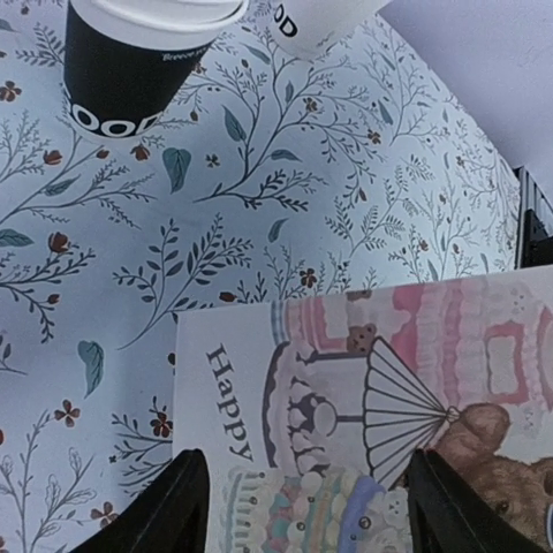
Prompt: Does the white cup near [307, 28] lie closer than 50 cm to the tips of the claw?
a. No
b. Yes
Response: b

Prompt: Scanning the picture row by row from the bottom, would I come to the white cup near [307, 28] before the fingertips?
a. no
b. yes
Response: a

